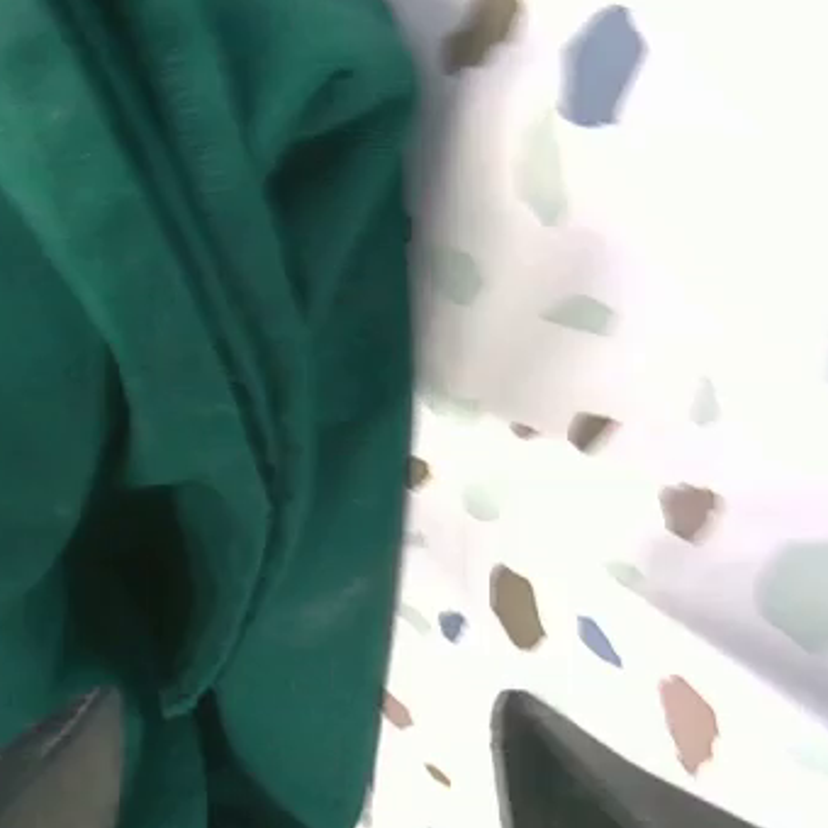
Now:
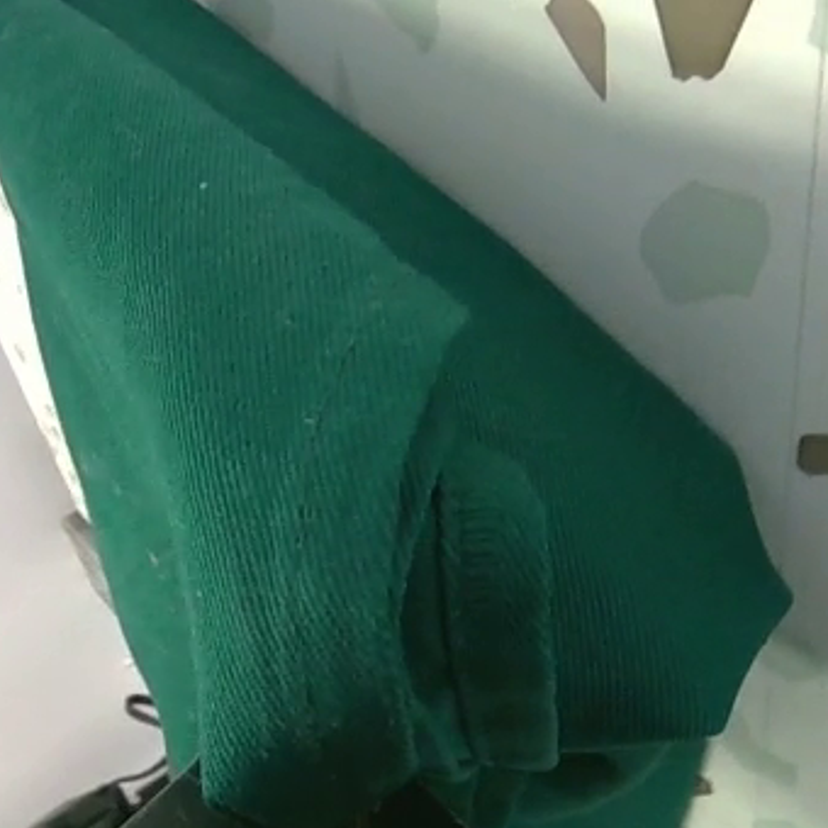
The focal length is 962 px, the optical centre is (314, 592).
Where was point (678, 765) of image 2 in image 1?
[392, 431]
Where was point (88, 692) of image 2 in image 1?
out of view
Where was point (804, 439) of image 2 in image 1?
[444, 36]
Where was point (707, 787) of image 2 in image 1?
[425, 470]
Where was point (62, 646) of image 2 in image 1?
out of view
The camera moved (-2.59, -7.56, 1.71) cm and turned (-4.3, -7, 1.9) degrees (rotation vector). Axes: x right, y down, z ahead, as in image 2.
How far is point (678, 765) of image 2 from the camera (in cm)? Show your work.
In image 1: (392, 431)
Lens distortion: small
Without the rotation = (392, 431) rotated by (4.3, 7, -1.9) degrees = (508, 348)
Disparity in y = 348 - 765 = -417 px
Pixels from centre = 348 - 592 = -244 px
Depth = (focal length * move down - pixels from centre * move ahead) / disparity = (962 * (-7.56) - (-244) * 1.71) / (-417) = (-7272.72 - (-417.24)) / (-417) = -6855.48 / (-417) = 16.4 cm
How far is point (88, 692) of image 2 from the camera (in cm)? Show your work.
In image 1: out of view, so can't triangulate
Depth: about 85.0 cm
